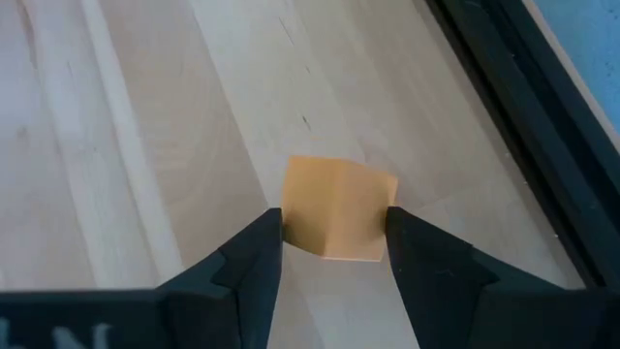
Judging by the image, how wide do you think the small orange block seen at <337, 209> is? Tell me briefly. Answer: Around 1.4 inches across.
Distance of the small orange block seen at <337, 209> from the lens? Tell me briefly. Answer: Approximately 3.9 inches.
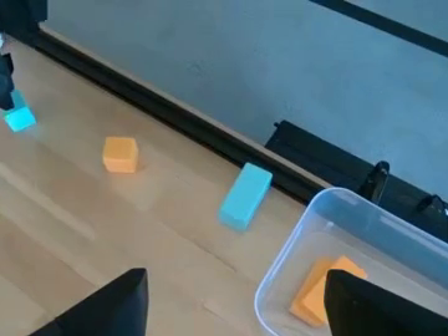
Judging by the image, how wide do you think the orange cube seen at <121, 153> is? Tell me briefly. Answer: Around 1.5 inches across.
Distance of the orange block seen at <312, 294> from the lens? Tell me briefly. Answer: Approximately 14.5 inches.
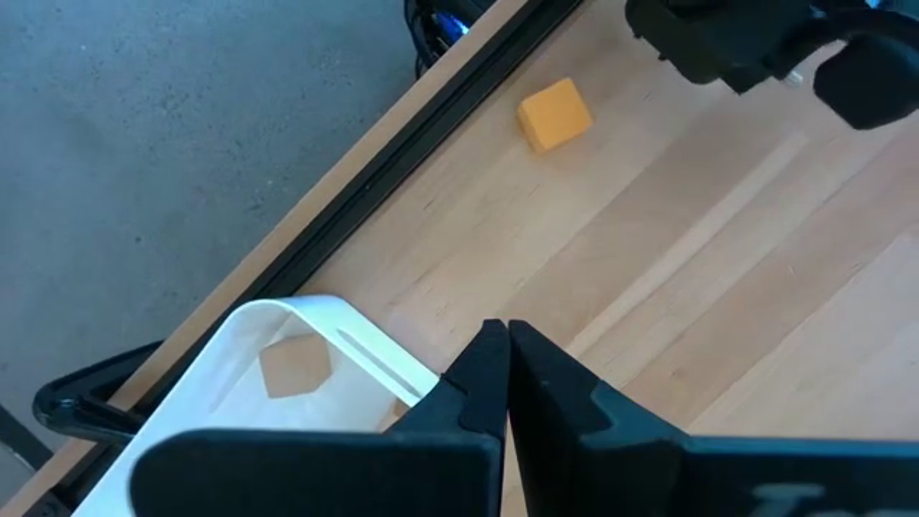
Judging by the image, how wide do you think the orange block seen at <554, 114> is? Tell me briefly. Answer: Around 1.4 inches across.
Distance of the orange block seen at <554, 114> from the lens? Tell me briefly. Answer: Approximately 10.3 inches.
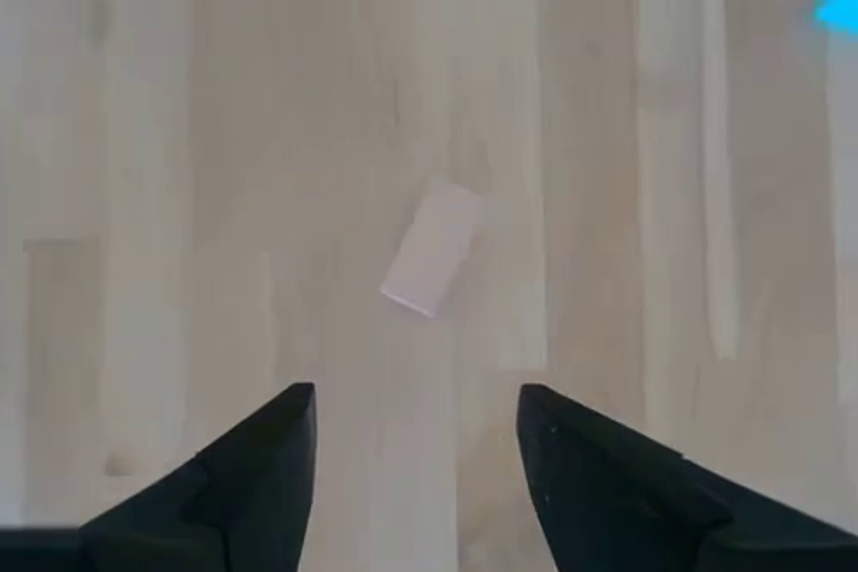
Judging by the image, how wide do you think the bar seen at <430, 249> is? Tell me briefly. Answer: Around 1.3 inches across.
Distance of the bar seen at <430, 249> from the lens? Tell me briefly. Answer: Approximately 11.5 inches.
